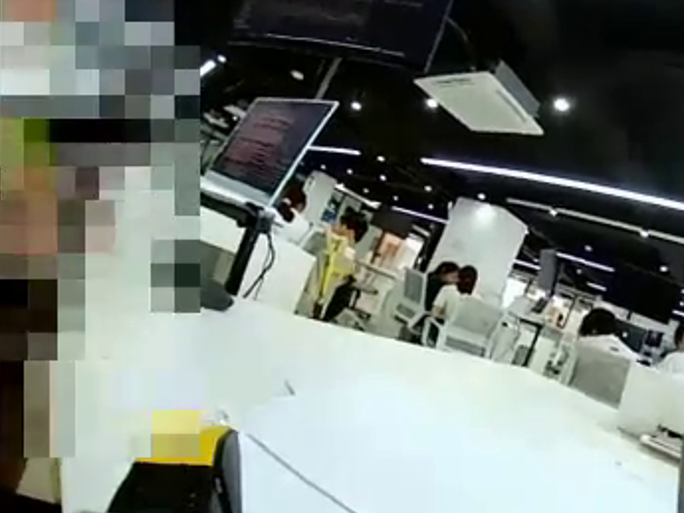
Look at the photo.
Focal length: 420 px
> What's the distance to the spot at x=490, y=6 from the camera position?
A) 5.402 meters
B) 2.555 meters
B) 2.555 meters
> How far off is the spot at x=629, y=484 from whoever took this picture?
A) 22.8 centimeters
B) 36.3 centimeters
B) 36.3 centimeters
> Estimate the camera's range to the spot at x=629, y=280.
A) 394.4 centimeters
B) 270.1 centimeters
B) 270.1 centimeters
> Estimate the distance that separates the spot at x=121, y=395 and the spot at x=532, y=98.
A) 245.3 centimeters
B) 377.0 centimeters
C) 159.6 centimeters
B) 377.0 centimeters
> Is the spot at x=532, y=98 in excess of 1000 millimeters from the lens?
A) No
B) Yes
B) Yes
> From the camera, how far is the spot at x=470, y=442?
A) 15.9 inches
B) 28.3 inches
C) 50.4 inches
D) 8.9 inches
A) 15.9 inches
